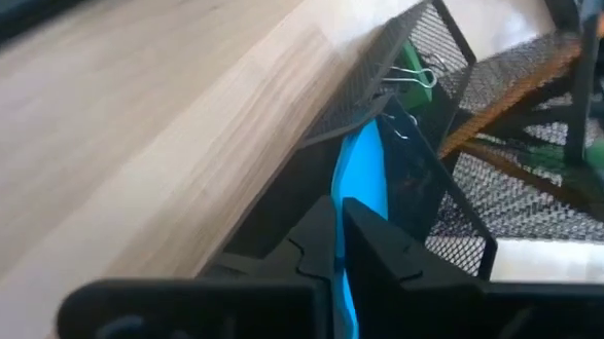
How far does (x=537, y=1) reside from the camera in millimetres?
418

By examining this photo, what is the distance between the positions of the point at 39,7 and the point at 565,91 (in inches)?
8.88

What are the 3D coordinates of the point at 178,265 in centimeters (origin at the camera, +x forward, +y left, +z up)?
(12.8, 4.8, -3.7)

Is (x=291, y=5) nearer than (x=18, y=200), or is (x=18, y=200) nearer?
(x=18, y=200)

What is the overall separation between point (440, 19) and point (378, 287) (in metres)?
0.188

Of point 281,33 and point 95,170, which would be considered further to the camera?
point 281,33

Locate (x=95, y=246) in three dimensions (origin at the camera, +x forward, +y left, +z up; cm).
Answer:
(11.3, 7.1, -2.6)

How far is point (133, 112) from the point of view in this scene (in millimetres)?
126

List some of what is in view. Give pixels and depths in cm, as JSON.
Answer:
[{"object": "binder clips", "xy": [414, 78], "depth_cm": 19.7}]

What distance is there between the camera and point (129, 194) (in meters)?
0.122

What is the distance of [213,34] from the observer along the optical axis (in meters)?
0.151

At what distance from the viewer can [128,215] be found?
12.1 centimetres

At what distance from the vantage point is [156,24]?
0.137m

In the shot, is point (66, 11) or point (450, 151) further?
point (450, 151)

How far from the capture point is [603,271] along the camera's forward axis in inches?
16.36

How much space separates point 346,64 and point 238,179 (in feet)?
0.331

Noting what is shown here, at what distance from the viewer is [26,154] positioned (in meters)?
0.106

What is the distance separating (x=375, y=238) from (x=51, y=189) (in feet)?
0.341
